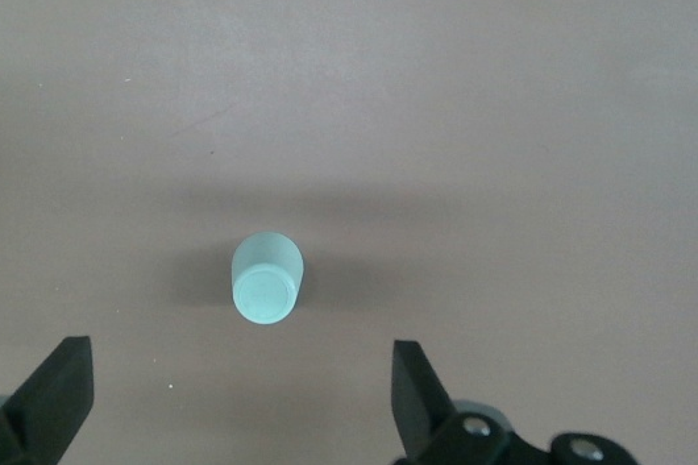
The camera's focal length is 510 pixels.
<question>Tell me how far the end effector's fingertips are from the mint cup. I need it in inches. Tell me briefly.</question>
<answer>Looks like 11.2 inches.</answer>
